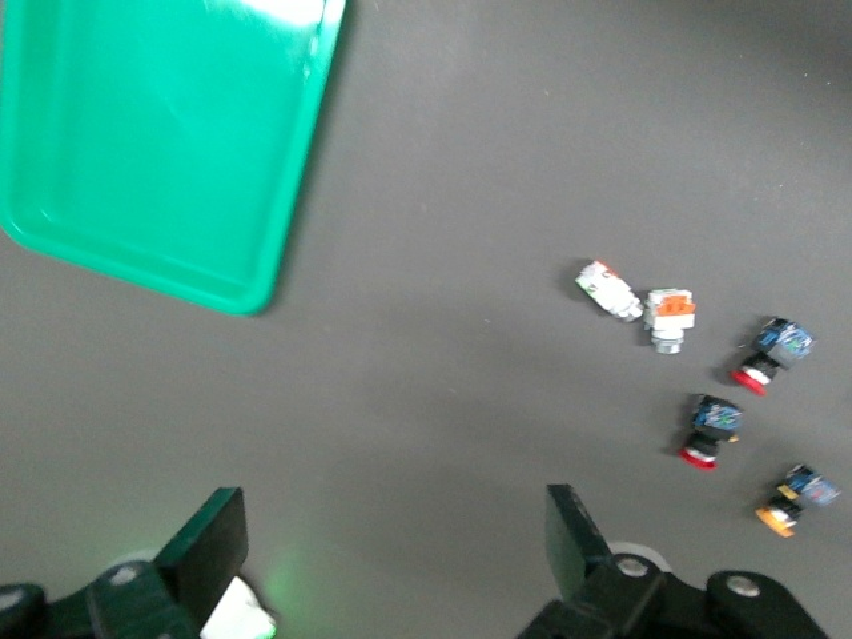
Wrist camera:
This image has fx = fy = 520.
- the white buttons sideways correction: Right: 178 mm
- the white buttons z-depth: 481 mm
